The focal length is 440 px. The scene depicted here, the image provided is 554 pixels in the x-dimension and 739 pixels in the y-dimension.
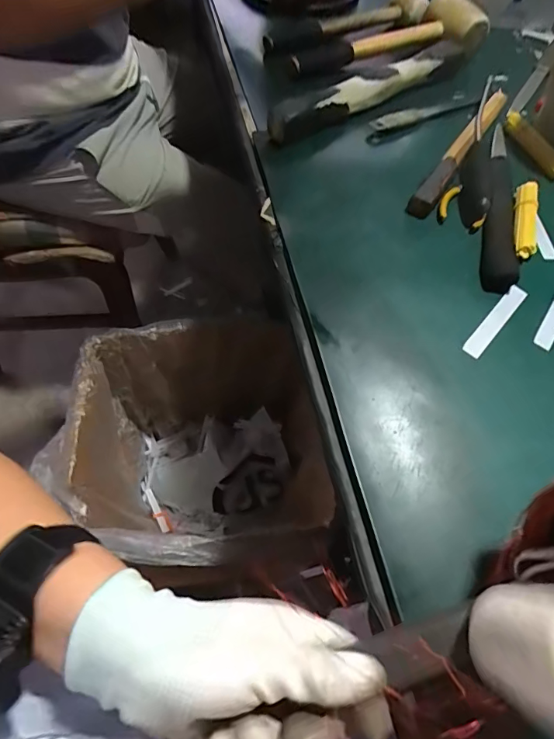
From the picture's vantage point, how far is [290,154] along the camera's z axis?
492 millimetres

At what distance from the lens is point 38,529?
260mm

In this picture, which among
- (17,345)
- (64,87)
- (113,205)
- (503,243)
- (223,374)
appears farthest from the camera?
(17,345)

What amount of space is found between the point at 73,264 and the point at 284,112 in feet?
1.634

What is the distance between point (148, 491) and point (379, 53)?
868 millimetres

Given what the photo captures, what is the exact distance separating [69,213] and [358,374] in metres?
0.595

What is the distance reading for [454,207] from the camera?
456 millimetres

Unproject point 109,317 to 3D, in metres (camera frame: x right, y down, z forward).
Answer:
(-0.367, -0.115, 0.962)

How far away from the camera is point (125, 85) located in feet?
2.106

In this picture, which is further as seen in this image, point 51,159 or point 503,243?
point 51,159

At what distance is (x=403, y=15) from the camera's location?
2.066ft

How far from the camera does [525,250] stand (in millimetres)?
419

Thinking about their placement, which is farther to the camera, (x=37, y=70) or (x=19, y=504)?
(x=37, y=70)

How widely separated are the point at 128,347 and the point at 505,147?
0.602 metres

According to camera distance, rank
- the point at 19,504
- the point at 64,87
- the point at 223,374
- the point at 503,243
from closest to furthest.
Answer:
the point at 19,504
the point at 503,243
the point at 64,87
the point at 223,374

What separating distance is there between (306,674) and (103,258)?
73.9 centimetres

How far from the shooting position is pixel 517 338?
1.259ft

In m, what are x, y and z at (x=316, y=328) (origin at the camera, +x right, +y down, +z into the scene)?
(0.034, -0.035, 0.374)

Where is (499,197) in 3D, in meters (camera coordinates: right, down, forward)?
(0.225, -0.174, 0.443)

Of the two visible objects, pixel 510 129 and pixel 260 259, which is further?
pixel 260 259

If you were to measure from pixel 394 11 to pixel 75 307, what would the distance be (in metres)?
0.758

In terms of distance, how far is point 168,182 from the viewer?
2.306ft

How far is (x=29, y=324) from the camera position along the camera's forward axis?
37.26 inches
